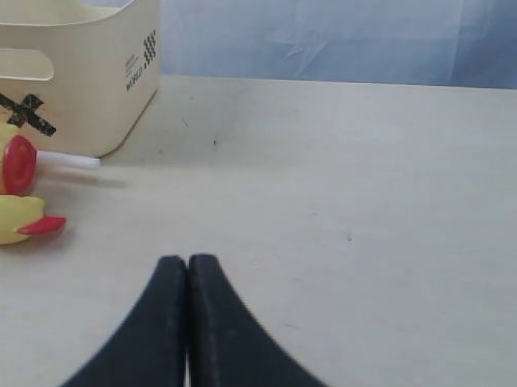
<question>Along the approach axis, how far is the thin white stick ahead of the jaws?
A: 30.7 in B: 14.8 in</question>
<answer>B</answer>
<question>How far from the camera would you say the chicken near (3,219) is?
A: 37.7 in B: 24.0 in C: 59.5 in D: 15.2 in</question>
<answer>D</answer>
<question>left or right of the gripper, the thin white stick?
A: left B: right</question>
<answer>A</answer>
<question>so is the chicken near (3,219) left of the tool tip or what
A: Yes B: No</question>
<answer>A</answer>
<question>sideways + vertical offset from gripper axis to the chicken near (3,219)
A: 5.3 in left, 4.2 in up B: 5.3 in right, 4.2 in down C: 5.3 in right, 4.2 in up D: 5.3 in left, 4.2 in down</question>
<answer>D</answer>
